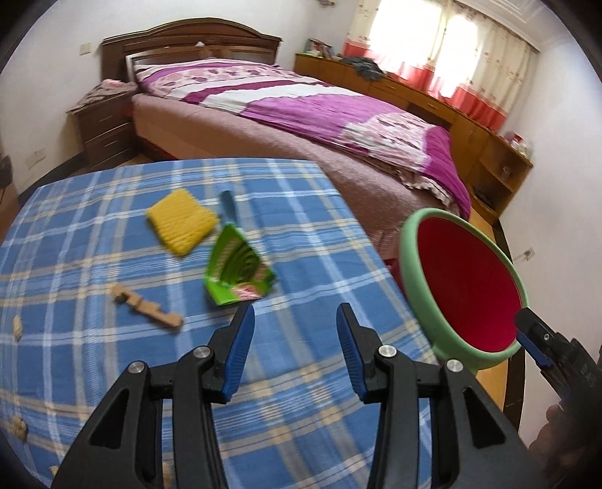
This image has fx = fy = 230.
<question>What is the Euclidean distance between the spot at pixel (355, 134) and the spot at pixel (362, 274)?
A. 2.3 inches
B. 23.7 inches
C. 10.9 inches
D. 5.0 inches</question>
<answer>B.</answer>
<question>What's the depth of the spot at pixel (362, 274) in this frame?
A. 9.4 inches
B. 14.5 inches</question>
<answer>A.</answer>
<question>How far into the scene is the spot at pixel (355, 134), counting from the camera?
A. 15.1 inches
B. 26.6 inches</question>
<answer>B.</answer>
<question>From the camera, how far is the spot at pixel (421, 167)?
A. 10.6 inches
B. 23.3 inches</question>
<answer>B.</answer>
